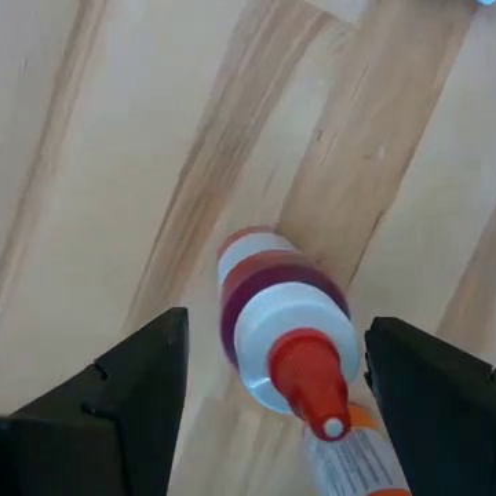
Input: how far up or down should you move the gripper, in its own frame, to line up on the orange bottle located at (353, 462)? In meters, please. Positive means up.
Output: -0.08
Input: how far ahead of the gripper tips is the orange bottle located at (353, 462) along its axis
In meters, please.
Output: 0.03
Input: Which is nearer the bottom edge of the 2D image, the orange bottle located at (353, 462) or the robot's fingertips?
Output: the orange bottle located at (353, 462)
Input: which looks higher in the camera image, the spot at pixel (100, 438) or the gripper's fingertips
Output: the gripper's fingertips
